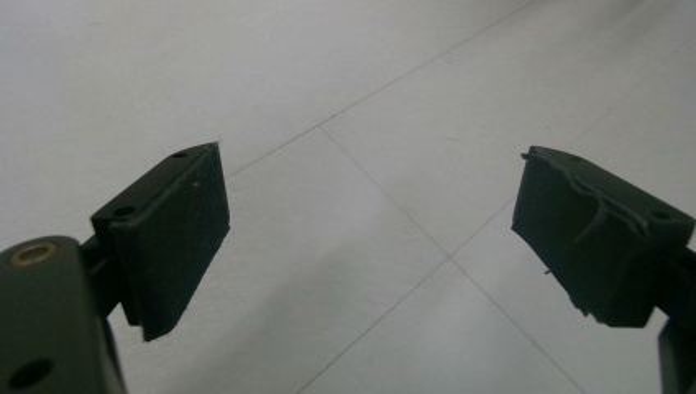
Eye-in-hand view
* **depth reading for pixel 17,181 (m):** 0.152
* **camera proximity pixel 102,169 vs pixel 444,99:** pixel 102,169
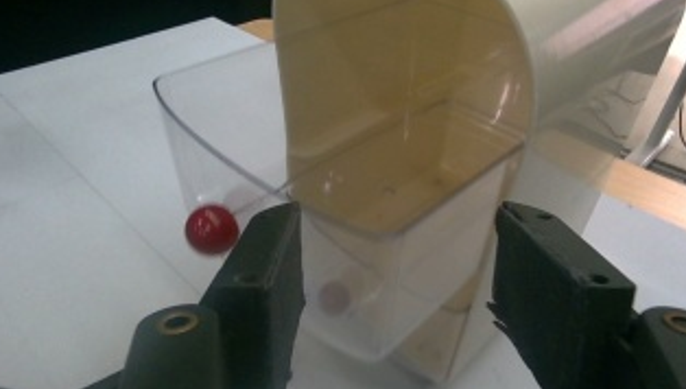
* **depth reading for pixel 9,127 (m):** 0.452
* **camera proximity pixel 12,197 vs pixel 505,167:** pixel 505,167
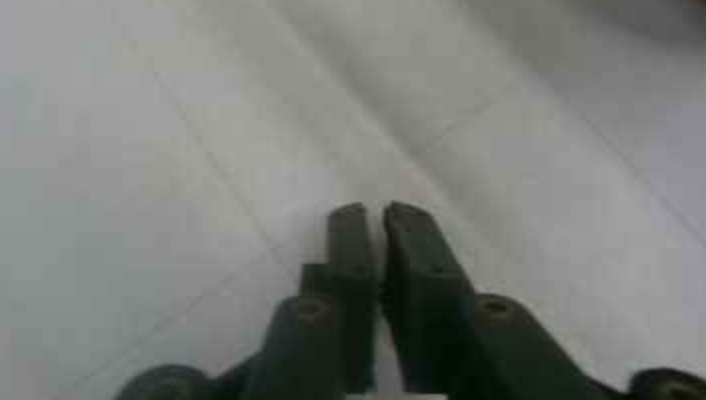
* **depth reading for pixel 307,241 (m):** 0.113
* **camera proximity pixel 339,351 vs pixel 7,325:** pixel 339,351
